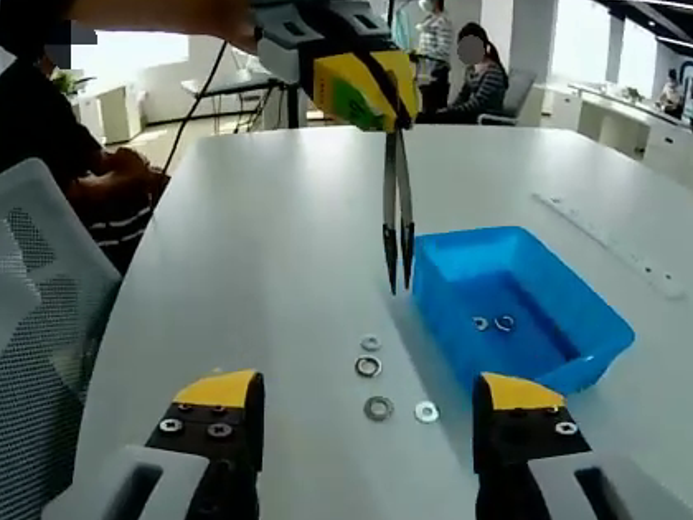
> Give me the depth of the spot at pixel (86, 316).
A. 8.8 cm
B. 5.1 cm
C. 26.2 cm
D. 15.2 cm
C
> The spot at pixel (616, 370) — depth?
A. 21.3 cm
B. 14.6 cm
A
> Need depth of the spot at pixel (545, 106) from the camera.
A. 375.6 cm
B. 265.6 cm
A
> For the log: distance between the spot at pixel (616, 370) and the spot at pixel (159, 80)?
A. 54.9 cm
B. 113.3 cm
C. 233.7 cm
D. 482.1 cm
D
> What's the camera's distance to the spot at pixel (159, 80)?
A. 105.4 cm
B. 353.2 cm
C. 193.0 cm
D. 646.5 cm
B
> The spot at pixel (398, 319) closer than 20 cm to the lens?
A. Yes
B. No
B
